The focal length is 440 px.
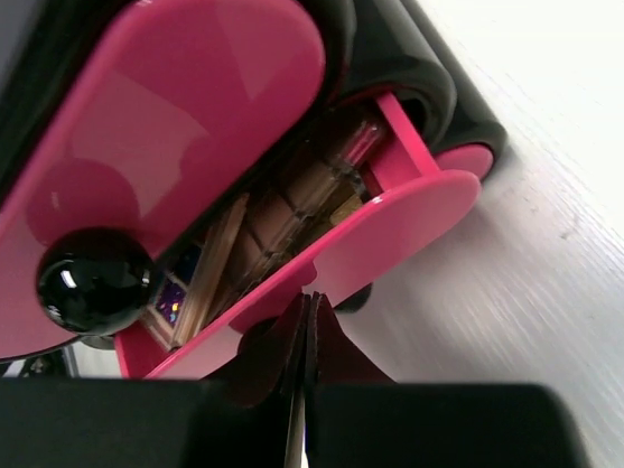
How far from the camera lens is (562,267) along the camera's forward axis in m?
0.182

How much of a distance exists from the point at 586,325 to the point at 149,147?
0.577ft

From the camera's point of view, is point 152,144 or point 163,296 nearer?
point 152,144

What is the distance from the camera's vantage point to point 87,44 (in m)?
0.079

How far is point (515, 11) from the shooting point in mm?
206

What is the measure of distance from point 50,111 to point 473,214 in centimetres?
17.7

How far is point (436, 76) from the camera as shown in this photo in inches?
4.87

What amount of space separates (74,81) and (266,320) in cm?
8.8

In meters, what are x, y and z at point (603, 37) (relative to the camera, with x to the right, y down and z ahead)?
(0.123, -0.083, 0.181)

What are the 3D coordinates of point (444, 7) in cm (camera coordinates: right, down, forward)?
(6.9, -11.8, 23.0)

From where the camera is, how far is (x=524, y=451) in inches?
1.16

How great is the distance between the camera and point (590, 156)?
0.589 feet

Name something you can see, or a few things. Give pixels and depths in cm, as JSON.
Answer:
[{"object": "square palette", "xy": [174, 299], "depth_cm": 17.8}]

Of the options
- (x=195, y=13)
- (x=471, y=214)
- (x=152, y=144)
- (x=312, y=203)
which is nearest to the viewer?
(x=195, y=13)

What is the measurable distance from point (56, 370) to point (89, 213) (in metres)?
0.449

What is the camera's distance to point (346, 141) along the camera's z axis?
131 mm

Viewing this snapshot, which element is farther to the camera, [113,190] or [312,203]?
[312,203]

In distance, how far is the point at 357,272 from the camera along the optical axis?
144 millimetres
